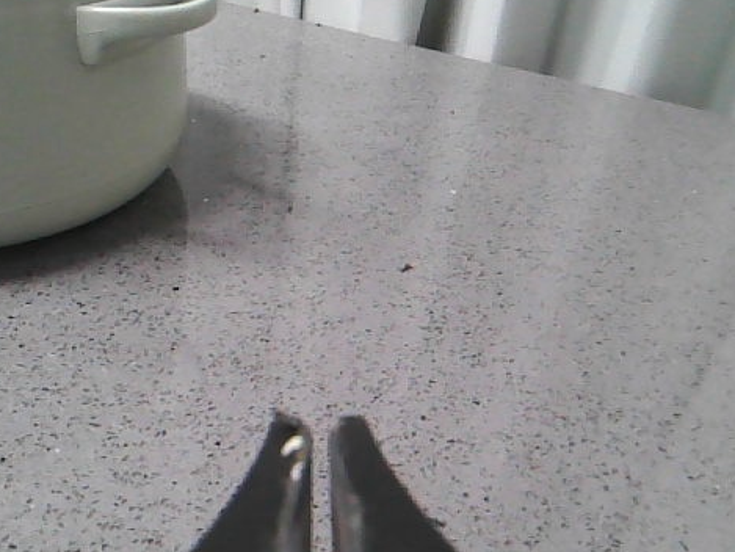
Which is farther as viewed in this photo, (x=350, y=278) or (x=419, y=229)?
(x=419, y=229)

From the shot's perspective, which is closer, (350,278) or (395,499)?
(395,499)

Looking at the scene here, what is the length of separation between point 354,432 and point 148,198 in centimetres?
34.5

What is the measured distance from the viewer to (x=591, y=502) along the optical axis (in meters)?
0.291

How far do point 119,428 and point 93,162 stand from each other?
13.0 cm

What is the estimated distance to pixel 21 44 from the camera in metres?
0.296

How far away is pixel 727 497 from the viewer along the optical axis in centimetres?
30.3

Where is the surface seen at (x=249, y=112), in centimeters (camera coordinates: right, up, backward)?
(-8.4, 11.7, -54.2)

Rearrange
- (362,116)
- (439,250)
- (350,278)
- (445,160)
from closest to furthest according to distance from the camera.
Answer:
1. (350,278)
2. (439,250)
3. (445,160)
4. (362,116)

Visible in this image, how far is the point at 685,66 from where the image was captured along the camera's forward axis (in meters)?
0.658

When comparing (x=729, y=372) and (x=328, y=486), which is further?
(x=729, y=372)

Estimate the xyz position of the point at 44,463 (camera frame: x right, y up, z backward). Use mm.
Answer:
(-115, -67, -269)

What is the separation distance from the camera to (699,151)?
58.0cm

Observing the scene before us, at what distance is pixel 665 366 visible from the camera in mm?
365

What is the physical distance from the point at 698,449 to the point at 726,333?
9.3cm

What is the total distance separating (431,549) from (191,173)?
40.5cm

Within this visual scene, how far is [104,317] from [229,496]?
0.112m

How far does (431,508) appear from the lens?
27.8cm

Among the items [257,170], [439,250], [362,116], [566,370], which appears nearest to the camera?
[566,370]

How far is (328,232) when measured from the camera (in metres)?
0.420

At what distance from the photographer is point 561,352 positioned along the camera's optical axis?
362 millimetres

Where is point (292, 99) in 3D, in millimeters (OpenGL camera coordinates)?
(-56, 132, -570)

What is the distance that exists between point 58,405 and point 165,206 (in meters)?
0.156
